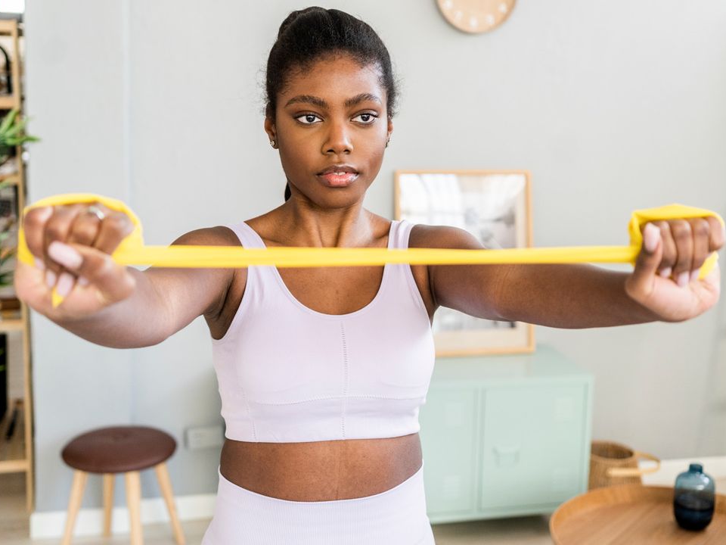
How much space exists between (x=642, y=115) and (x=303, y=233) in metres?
2.76

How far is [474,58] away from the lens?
10.7 ft

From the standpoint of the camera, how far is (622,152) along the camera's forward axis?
137 inches

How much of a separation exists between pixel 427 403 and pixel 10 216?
190cm

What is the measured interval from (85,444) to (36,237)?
235cm

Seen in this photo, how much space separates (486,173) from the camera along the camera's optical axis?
10.8 feet

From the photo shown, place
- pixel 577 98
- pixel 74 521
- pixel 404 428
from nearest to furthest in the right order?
pixel 404 428 < pixel 74 521 < pixel 577 98

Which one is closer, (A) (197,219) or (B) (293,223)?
(B) (293,223)

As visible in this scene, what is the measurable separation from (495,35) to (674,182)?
3.59ft

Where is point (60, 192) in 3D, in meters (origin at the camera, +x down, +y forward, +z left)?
(-0.31, 2.89, 1.18)

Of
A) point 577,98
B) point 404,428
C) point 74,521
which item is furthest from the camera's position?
point 577,98

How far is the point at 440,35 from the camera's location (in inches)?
126

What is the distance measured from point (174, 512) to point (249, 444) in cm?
209

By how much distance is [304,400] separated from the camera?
1045 millimetres

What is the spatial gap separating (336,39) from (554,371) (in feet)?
7.42

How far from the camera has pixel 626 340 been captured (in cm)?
359

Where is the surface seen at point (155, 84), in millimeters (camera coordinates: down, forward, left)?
(-757, 2995, 836)

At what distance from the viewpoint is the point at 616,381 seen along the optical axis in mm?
3603

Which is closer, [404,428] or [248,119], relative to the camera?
[404,428]

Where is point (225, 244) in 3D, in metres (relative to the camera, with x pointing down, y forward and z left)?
(-0.04, 1.07, 0.20)

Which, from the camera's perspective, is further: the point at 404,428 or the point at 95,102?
the point at 95,102

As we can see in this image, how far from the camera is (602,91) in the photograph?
3402 mm

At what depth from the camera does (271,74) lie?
3.70 ft
